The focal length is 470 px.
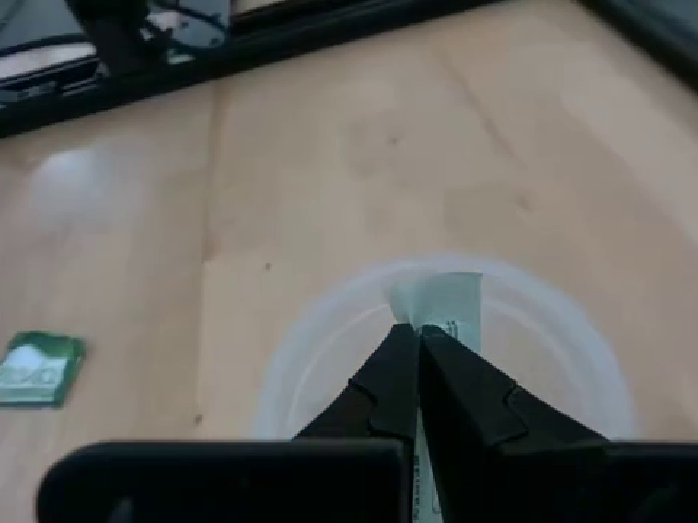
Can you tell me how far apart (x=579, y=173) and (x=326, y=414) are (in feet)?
0.712

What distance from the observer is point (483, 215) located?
0.230 metres

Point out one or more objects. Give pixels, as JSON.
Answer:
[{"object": "white sachet", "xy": [442, 308]}]

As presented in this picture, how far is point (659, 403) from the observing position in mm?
159

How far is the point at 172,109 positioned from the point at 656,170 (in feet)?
1.075

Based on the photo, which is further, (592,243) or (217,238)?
(217,238)

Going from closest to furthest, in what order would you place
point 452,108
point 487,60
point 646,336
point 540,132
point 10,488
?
point 646,336 < point 10,488 < point 540,132 < point 452,108 < point 487,60

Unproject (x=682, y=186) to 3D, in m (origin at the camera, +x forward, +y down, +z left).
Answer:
(0.214, -0.035, -0.158)

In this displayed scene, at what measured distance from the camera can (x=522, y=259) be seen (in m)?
0.209

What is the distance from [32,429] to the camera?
21.2 centimetres

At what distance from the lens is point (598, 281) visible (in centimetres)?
19.4

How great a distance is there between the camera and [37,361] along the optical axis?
236 mm

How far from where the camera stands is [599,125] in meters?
0.252

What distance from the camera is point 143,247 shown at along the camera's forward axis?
272 mm

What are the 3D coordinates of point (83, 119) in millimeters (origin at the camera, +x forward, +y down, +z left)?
(387, -115, 214)

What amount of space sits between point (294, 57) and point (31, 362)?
0.278 meters

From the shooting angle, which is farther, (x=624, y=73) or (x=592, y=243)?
(x=624, y=73)

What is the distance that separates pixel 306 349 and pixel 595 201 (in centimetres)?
15.3
